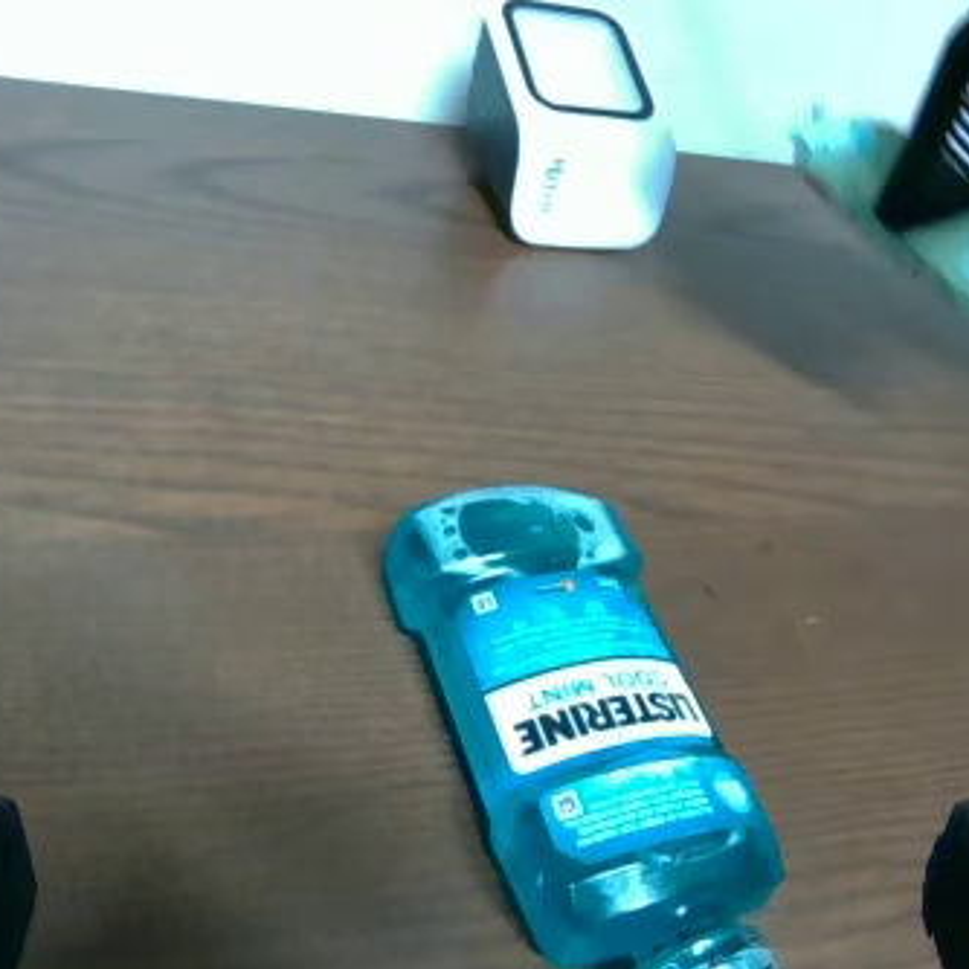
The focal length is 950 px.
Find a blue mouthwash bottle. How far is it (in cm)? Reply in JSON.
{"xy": [631, 836], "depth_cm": 21.1}
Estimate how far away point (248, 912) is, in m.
0.22
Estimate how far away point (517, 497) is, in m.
0.29
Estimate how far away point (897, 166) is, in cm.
34.2
